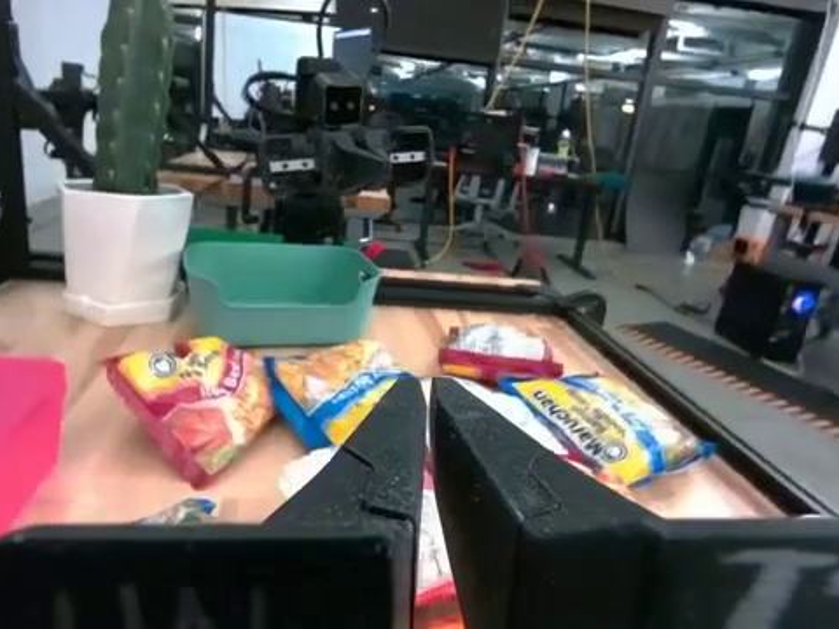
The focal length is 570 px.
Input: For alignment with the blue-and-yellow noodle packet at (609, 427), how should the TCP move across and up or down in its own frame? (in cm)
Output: 17.0 centimeters right and 18.8 centimeters down.
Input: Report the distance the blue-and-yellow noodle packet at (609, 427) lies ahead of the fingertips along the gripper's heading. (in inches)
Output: Roughly 11.7 inches.
